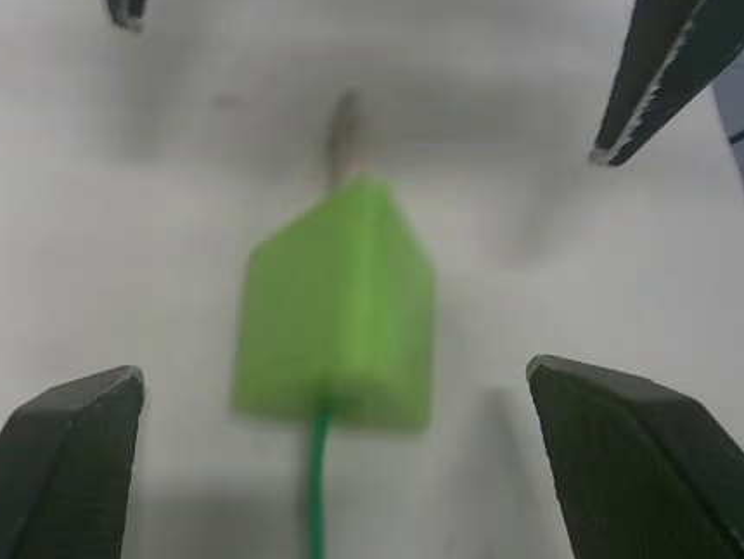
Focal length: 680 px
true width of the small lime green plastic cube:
3.2 cm
